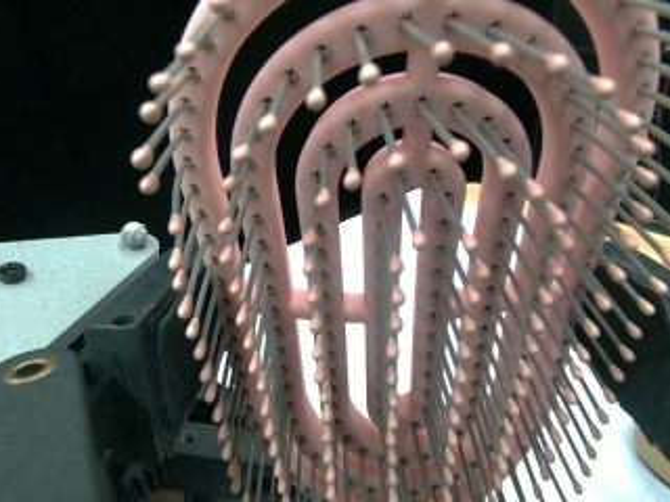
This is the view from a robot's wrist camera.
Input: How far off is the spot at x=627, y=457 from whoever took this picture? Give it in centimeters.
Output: 23.7 centimetres
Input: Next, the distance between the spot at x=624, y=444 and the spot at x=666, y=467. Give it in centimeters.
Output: 2.9 centimetres
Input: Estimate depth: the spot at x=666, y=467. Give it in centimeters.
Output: 21.5 centimetres
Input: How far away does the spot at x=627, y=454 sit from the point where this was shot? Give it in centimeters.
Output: 23.8 centimetres
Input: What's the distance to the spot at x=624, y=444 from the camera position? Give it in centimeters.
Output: 24.3 centimetres
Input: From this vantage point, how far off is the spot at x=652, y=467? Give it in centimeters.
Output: 22.2 centimetres
